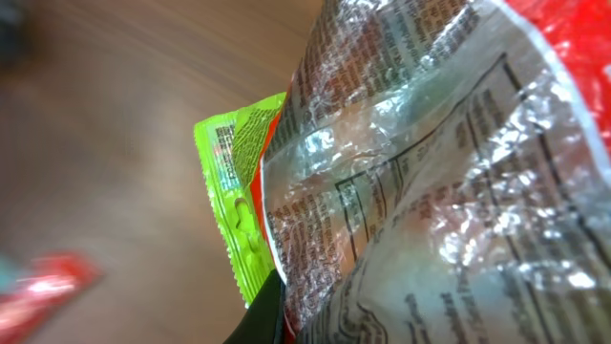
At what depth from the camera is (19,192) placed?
0.273 metres

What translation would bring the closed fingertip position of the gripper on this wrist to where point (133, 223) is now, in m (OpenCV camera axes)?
(-0.152, 0.012, 0.183)

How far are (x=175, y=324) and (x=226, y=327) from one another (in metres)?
0.040

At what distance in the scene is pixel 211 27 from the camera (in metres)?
0.424

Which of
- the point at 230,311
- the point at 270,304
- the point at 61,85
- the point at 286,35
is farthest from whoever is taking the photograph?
the point at 286,35

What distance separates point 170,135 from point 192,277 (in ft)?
0.499

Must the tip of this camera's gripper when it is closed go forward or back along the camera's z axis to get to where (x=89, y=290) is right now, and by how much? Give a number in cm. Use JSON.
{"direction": "forward", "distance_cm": 15.0}

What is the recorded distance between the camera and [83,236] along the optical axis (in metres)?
0.264

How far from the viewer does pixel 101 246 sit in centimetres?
26.3

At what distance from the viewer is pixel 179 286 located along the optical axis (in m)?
0.257

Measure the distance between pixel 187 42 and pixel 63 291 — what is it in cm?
31.0

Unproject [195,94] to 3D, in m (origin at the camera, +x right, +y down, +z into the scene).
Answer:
(-0.126, -0.090, 0.362)

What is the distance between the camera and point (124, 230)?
27.3cm

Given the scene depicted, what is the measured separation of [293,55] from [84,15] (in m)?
0.274

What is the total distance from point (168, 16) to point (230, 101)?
172 millimetres

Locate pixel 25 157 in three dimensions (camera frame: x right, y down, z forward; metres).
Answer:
(-0.262, -0.013, 0.290)

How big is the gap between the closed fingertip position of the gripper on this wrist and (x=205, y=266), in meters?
0.200

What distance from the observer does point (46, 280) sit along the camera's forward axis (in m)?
0.243

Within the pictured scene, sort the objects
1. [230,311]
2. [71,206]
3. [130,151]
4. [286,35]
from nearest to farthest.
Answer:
[230,311] → [71,206] → [130,151] → [286,35]

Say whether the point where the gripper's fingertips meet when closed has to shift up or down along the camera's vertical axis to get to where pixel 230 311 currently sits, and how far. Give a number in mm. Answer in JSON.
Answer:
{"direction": "down", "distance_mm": 81}

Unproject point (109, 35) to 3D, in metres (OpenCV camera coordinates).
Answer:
(-0.243, -0.170, 0.386)

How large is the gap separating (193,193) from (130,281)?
3.59 inches

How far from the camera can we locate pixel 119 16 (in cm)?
40.6

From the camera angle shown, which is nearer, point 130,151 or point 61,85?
point 130,151

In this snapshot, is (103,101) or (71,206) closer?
(71,206)

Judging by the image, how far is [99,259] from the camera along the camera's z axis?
0.844 feet

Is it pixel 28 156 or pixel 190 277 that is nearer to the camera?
pixel 190 277
